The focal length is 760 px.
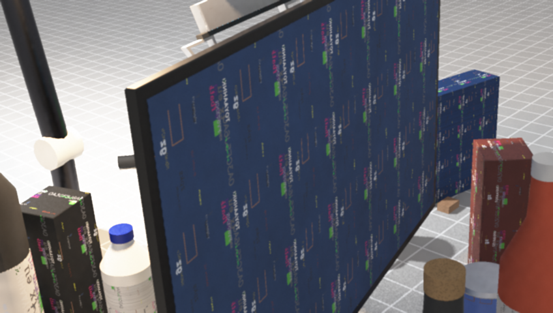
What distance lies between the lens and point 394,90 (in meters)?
0.812

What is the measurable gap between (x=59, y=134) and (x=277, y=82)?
2.258 feet

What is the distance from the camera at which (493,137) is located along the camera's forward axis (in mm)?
1313

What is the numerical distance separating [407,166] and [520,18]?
1.637 metres

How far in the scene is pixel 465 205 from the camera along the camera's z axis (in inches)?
49.99

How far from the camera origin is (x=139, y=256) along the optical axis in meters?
0.941

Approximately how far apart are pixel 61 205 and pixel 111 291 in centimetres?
12.3

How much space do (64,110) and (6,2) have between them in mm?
735

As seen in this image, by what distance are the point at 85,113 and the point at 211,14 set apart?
998 mm

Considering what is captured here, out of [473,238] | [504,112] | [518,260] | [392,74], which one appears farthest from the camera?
[504,112]

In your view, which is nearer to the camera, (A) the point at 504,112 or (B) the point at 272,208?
(B) the point at 272,208

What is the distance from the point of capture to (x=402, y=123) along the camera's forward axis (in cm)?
85.1

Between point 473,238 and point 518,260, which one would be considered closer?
point 518,260

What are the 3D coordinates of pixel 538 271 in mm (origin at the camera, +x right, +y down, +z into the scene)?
(248, 109, 724)

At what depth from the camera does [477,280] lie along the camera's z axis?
2.862ft

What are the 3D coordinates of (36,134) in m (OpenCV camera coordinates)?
(-0.532, -0.050, 1.694)

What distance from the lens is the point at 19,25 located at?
1120mm

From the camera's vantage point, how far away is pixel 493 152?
3.233 feet

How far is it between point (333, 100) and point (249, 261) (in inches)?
6.93

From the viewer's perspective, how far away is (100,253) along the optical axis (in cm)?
100.7

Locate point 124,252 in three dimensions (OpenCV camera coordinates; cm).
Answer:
(-18.5, 11.7, 93.3)

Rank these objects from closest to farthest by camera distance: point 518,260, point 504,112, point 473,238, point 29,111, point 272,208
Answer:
point 272,208
point 518,260
point 473,238
point 504,112
point 29,111

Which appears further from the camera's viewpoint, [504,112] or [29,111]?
[29,111]
